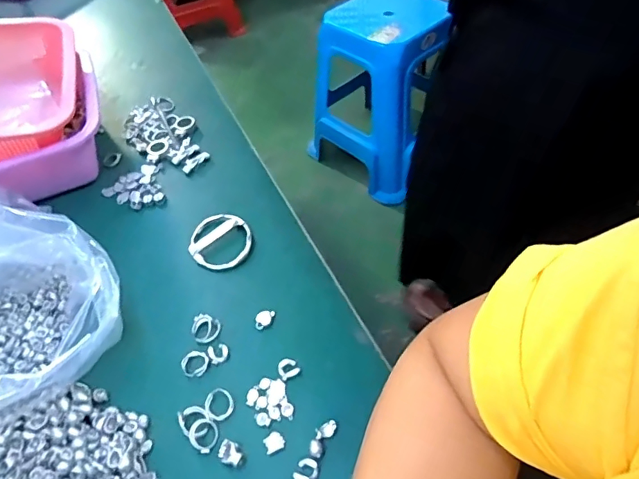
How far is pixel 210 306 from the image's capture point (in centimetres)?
43.3

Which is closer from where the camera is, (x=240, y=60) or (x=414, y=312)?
(x=414, y=312)

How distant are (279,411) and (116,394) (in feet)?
0.440

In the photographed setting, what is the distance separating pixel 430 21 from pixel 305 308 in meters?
1.026

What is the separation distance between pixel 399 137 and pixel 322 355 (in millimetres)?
1019

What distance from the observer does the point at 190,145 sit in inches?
22.34

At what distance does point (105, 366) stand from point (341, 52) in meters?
1.057

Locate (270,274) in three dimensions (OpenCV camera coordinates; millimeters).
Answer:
(-46, 31, 447)

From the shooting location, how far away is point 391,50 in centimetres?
114.0

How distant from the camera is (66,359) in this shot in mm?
360

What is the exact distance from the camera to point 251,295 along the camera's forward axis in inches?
17.08

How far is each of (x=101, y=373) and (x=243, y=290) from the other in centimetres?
13.3

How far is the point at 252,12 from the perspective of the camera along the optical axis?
2.360 meters

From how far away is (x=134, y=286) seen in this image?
460mm

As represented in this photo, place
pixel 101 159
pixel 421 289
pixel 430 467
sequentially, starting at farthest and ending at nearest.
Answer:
pixel 421 289
pixel 101 159
pixel 430 467

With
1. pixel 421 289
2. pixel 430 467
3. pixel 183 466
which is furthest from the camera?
pixel 421 289

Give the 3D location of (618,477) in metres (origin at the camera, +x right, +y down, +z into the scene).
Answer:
(0.105, 0.083, 0.180)

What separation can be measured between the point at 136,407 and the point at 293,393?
0.406ft

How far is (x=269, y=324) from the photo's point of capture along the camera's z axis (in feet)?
1.363

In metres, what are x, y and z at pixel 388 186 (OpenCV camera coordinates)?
(0.200, -0.159, 1.404)

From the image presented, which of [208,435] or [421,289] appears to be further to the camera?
[421,289]

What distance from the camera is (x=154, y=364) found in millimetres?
411

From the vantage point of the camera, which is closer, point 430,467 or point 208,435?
point 430,467
